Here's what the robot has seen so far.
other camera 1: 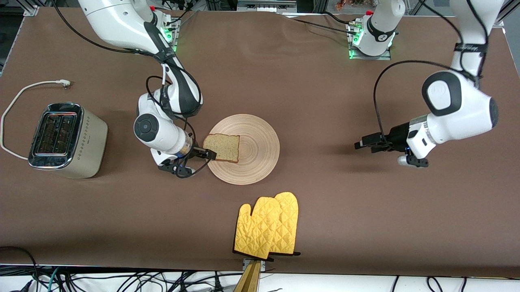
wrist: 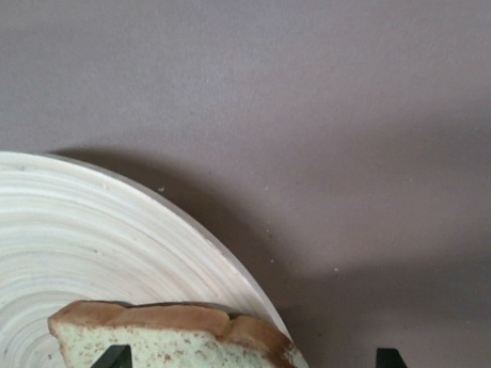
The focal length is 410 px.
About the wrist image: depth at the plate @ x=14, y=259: 22.6 cm
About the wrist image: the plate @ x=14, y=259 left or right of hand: Left
